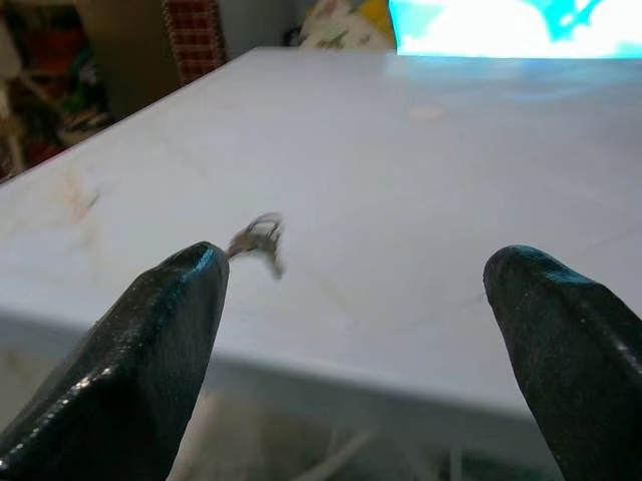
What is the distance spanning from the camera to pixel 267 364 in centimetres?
21.6

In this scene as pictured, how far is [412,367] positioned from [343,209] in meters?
0.153

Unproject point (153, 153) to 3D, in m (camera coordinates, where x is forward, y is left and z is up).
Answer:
(0.449, 0.182, 0.094)

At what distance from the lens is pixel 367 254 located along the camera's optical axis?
0.926ft

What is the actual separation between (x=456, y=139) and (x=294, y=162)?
17.5 cm

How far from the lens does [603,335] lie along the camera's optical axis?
0.208 ft

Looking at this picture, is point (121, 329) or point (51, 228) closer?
point (121, 329)

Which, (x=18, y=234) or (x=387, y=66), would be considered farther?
(x=387, y=66)

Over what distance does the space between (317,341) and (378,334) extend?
1.35 inches

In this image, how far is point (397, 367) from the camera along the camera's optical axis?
20.9 cm

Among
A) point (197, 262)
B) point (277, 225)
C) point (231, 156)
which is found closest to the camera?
point (197, 262)

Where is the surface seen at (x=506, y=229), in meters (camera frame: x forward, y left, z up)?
(0.296, -0.138, 0.006)

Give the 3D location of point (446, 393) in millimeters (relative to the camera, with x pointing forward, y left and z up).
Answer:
(194, -62, -75)

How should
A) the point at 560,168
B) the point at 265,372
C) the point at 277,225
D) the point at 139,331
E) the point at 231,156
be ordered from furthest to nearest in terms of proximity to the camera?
the point at 231,156 → the point at 560,168 → the point at 277,225 → the point at 265,372 → the point at 139,331

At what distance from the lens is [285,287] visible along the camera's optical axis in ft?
0.855

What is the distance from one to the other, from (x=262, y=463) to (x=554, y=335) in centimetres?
93.1

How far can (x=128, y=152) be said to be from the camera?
17.95 inches

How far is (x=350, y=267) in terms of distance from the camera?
27.2cm

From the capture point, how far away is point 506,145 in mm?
411

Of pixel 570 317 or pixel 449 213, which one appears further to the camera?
pixel 449 213

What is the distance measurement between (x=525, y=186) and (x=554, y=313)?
1.006ft

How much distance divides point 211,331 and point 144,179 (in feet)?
1.155

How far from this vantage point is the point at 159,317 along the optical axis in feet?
0.216
